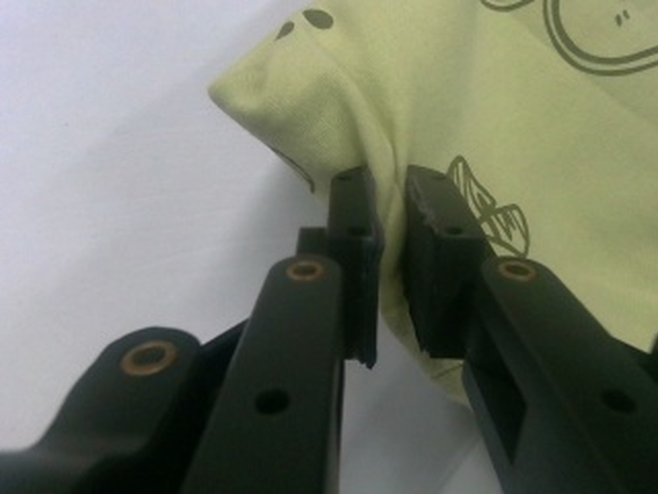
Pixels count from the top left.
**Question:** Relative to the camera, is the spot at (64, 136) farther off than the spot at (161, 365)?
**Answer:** Yes.

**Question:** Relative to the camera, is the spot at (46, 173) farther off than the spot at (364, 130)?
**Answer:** Yes.

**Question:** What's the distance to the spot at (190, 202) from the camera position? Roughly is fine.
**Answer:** 164 millimetres.

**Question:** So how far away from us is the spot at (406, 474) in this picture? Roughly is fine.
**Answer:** 154 millimetres.

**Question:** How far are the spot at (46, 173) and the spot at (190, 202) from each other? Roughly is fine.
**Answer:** 50 millimetres.

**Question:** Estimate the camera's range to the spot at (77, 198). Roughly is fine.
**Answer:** 160 millimetres.

